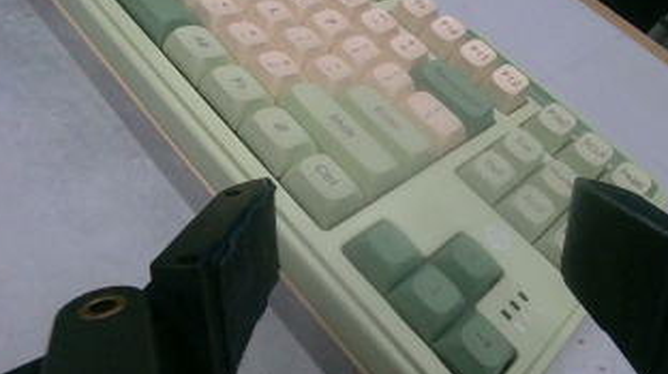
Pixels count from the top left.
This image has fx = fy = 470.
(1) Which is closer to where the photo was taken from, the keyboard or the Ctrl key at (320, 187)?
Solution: the Ctrl key
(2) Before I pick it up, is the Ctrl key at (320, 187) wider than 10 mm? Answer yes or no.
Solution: yes
